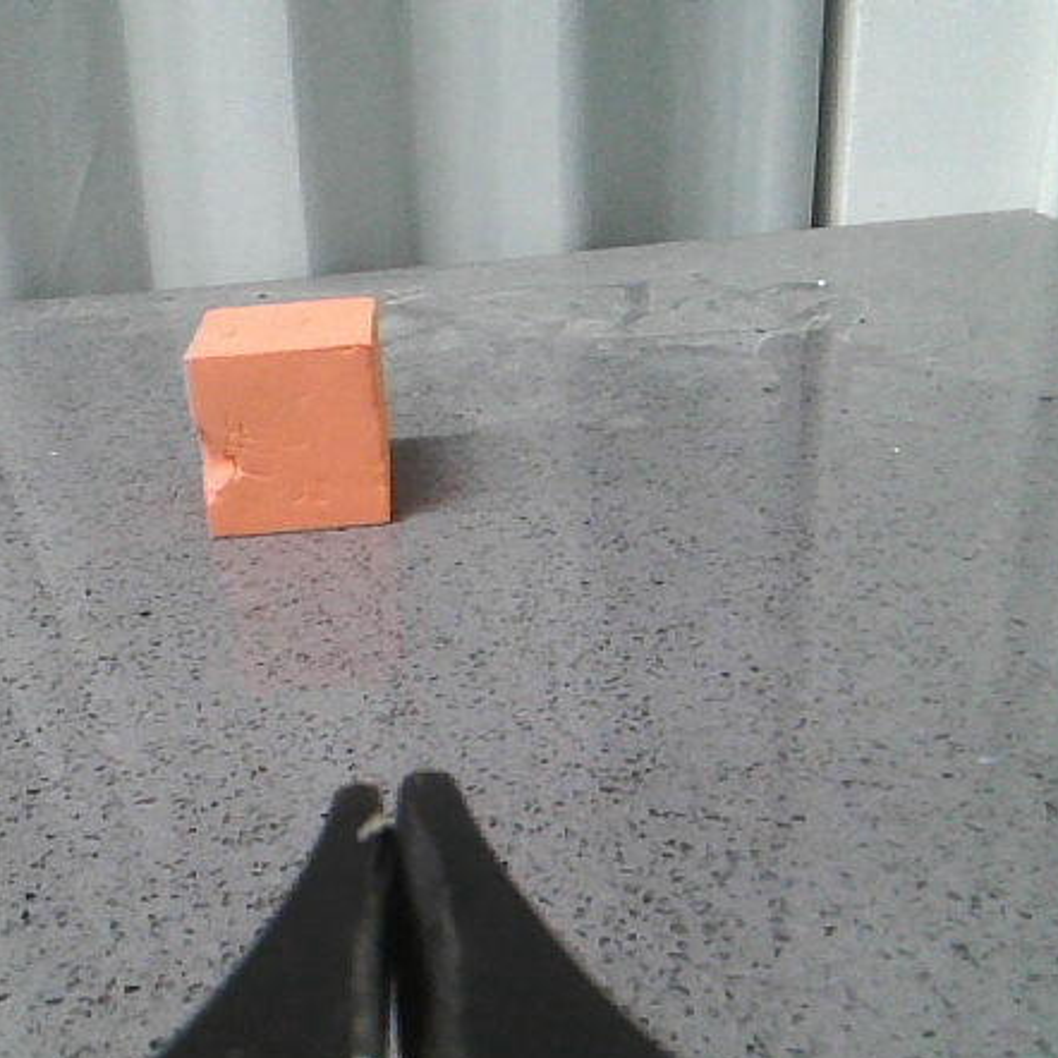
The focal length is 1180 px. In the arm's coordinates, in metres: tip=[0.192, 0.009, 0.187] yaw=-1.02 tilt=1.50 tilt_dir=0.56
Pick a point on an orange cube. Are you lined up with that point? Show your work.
Orange cube: pixel (288, 396)
Where the gripper would land, going straight down: below the picture
Offset right in the picture ≈ -0.041 m
Offset up in the picture ≈ 0.260 m
Picture right, in the arm's axes = (cos(yaw), sin(yaw)) = (cos(-1.02), sin(-1.02)) = (0.523, -0.852)
Picture up, in the arm's axes = (-sin(yaw), cos(yaw)) = (0.852, 0.523)
Move = offset right × picture right + offset up × picture up = -0.041 × (0.523, -0.852) + 0.260 × (0.852, 0.523) = (0.200, 0.171) m
Goal = tip + move = (0.192, 0.009) + (0.200, 0.171) = (0.392, 0.180) m
Length of the move = √(0.200² + 0.171²) = 0.263 m
Lined up (within 0.02 m)? 0.263 ≥ 0.02, so no
